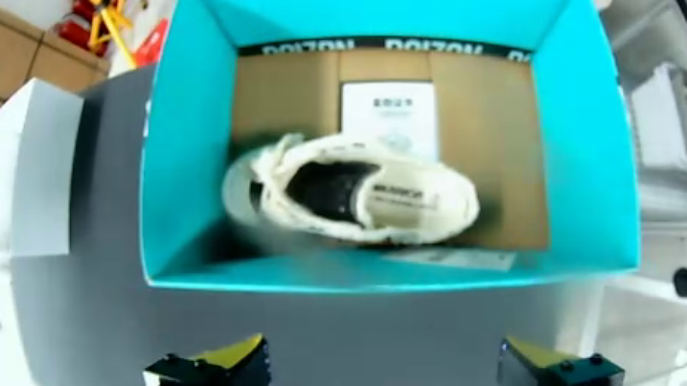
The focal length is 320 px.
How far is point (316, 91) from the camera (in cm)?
34.3
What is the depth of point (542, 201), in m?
0.344
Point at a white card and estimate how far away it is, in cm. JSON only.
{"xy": [390, 112], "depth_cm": 34.6}
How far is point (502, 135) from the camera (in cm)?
34.4
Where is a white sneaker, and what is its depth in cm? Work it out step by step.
Location: (342, 186)
Opposite edges: (343, 240), (360, 140)
Apparent size = sqrt((360 - 343)^2 + (240 - 140)^2) = 101 px
Physical size: about 8.2 cm
Distance from the camera = focal length * physical size / apparent size = 320 * 8.2 / 101 = 26.0 cm
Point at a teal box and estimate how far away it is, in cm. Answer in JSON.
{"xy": [232, 11], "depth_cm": 24.7}
